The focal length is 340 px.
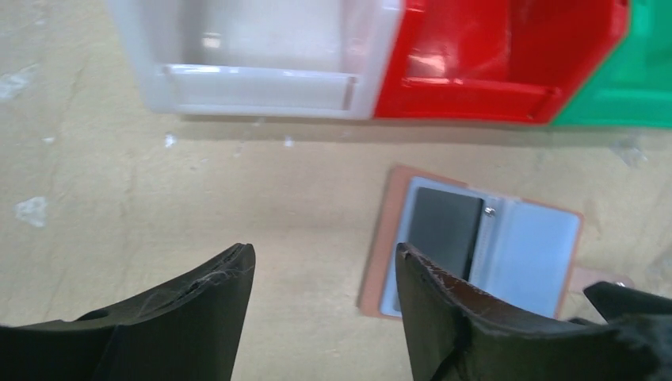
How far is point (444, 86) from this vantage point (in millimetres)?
187

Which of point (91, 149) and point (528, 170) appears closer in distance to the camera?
point (91, 149)

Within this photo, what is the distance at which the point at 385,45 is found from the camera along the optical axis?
16.0cm

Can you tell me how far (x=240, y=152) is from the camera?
21.4 centimetres

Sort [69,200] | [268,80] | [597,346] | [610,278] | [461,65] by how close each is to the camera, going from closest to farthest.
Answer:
[597,346]
[268,80]
[69,200]
[461,65]
[610,278]

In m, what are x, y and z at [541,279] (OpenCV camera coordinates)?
(0.151, 0.065, 0.254)

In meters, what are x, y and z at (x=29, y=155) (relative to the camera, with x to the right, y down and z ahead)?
(-0.177, -0.021, 0.191)

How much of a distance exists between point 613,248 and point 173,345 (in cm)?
32.8

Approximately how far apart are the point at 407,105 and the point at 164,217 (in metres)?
0.160

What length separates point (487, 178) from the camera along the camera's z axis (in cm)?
24.8

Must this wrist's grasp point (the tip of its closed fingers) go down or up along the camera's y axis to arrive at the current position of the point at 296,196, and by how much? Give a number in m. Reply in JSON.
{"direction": "up", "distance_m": 0.023}

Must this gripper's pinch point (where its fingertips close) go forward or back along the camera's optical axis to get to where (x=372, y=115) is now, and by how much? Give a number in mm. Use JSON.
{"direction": "forward", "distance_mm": 48}

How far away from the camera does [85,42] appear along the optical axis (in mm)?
193

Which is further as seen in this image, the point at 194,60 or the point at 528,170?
the point at 528,170

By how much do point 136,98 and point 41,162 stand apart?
0.209ft

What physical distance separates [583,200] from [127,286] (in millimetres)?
332

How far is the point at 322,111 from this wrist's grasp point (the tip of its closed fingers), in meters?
0.083

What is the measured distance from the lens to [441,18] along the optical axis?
0.757 ft

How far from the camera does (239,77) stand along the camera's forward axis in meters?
0.169

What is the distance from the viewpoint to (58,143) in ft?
0.635

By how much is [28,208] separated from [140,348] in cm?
19.3

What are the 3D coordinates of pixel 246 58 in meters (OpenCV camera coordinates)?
(-0.059, -0.084, 0.210)

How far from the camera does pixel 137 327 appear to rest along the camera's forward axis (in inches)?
2.44

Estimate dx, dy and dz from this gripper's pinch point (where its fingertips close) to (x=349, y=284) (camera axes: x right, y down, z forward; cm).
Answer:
(1.3, 3.7, 8.5)

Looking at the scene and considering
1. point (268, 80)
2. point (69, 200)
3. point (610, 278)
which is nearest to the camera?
point (268, 80)

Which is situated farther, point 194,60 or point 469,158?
point 469,158
